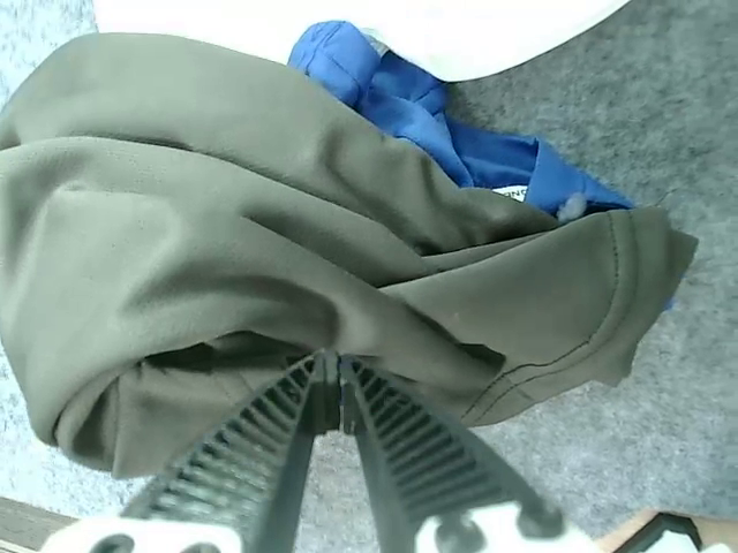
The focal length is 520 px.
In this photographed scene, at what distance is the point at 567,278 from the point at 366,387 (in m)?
0.088

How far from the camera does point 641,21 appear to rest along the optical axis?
0.196 meters

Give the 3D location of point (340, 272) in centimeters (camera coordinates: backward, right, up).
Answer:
(-15.2, -0.8, 0.1)

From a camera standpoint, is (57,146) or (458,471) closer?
(458,471)

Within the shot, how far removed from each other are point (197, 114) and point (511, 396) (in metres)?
0.169

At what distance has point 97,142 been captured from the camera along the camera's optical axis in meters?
0.166

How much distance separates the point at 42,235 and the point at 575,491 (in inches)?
9.25

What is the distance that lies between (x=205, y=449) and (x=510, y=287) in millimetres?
107

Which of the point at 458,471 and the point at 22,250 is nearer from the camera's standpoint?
the point at 458,471

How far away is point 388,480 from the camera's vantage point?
89 millimetres

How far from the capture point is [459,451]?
0.311ft

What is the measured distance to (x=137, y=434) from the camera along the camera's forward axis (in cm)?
15.0

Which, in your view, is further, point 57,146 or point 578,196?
point 578,196

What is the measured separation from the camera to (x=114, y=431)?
0.149 meters

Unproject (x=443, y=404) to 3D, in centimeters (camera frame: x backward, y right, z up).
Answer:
(-22.4, 3.3, -5.5)

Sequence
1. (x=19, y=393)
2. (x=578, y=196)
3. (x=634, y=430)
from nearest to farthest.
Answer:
(x=578, y=196) → (x=634, y=430) → (x=19, y=393)

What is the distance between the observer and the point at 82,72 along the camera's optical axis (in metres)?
0.174

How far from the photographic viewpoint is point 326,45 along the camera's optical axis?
0.164 meters

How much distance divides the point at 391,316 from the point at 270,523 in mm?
88

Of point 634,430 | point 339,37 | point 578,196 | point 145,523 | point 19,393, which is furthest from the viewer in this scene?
point 19,393

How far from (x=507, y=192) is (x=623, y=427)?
0.114 m

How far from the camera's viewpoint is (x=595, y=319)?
17.4cm

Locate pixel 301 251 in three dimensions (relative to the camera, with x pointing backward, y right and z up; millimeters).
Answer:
(-148, -19, 7)
